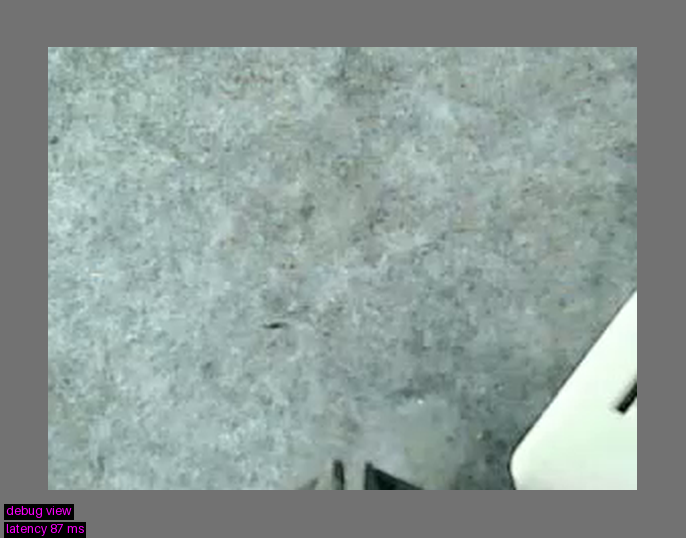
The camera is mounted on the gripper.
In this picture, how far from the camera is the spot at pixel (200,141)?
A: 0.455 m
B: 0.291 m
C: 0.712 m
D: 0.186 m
D
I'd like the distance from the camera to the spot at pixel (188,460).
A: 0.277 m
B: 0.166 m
B
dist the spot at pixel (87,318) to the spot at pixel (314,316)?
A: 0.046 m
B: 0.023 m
A
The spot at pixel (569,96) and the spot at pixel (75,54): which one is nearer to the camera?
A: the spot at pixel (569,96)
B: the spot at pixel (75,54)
A
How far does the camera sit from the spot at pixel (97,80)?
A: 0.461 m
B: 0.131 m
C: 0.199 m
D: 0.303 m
C
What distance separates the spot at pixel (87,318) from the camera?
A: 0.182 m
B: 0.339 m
A
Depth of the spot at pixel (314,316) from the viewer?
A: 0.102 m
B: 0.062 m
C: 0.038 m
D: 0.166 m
D
